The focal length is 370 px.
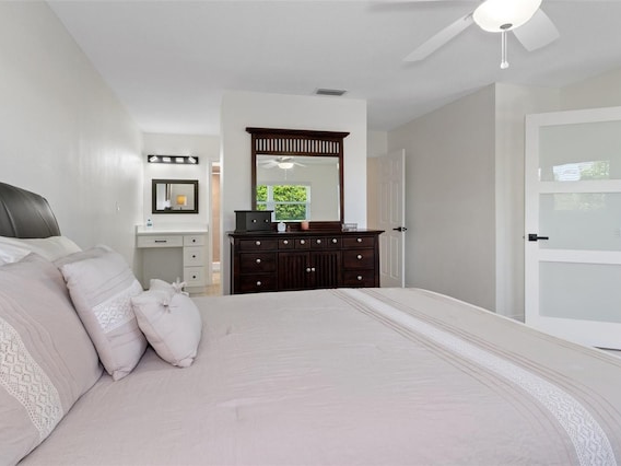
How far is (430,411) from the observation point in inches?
31.1

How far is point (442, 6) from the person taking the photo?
87.5 inches

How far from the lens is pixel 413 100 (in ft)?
14.0

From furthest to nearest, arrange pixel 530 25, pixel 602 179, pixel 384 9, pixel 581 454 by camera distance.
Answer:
pixel 602 179 > pixel 384 9 > pixel 530 25 > pixel 581 454

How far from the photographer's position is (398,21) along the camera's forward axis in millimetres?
2515

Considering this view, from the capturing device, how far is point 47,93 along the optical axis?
87.0 inches

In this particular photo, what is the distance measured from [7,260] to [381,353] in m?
1.15

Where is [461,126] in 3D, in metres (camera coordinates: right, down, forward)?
(1.74, -1.22, 4.23)

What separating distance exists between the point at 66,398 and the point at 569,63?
13.8 feet

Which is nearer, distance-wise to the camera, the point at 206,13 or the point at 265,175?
the point at 206,13

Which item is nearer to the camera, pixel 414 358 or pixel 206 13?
pixel 414 358

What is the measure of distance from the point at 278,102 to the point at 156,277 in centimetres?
339

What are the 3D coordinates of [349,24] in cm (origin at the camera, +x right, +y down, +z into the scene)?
(27, -145, 256)

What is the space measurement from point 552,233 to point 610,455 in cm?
309

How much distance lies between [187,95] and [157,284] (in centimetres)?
317

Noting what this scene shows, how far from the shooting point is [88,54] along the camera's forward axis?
2930mm

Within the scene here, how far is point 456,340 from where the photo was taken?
1230mm

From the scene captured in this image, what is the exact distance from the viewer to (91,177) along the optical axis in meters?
3.05

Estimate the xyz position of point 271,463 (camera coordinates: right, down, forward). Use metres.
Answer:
(-0.07, 0.41, 0.65)

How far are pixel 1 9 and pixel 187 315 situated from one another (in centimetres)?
180

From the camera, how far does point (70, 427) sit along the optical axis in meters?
0.72

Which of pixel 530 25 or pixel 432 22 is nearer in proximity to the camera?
pixel 530 25

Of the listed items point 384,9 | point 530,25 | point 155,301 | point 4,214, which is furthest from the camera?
point 384,9
